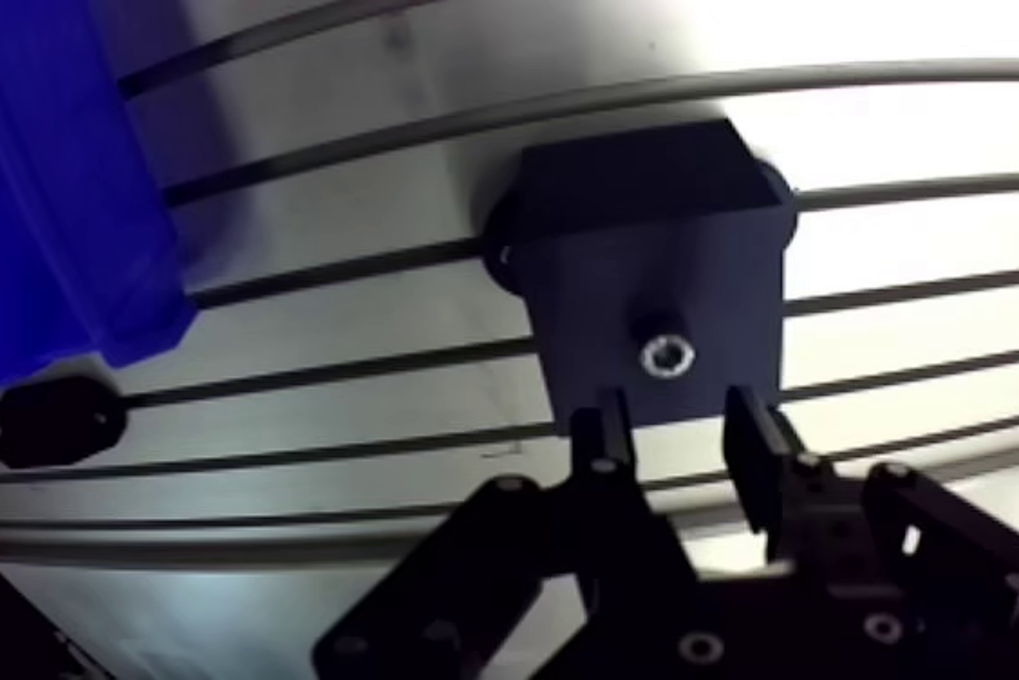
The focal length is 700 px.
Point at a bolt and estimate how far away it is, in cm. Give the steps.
Position in the image: (665, 357)
Endpoints: (640, 357), (694, 357)
Size in pixels = 694 − 640 = 54 px
Physical size ≈ 1.6 cm
Distance = focal length × physical size / size in pixels = 700 × 1.6 / 54 = 20.7 cm
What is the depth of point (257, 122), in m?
0.229
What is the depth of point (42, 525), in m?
0.398
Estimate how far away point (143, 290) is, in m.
0.226
